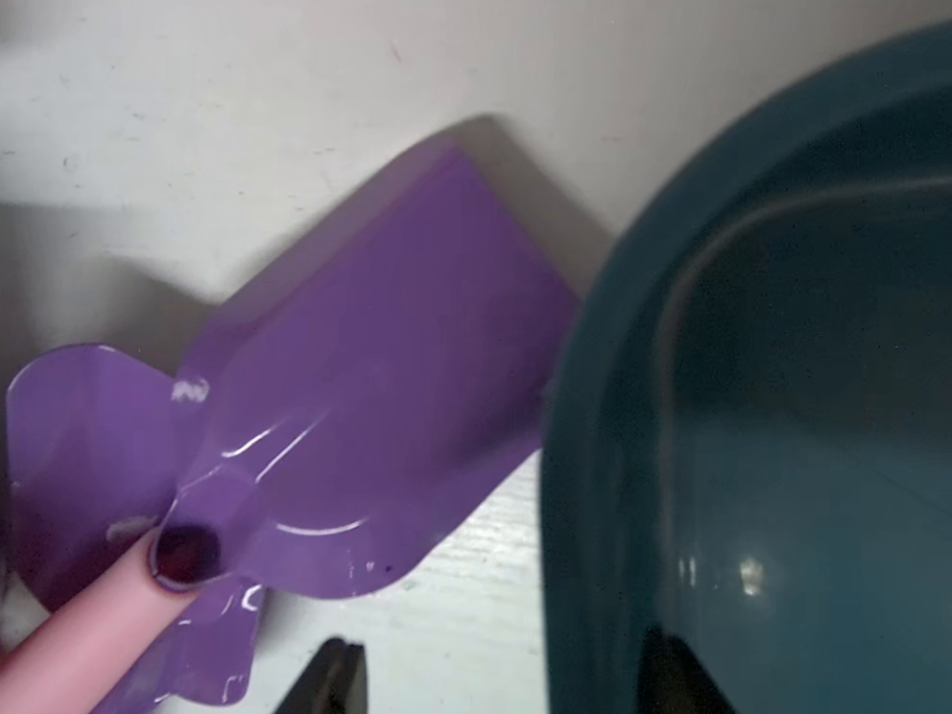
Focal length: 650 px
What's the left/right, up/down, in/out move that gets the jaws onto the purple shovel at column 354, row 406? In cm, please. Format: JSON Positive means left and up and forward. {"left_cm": 2.9, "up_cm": 1.4, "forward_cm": 4.3}
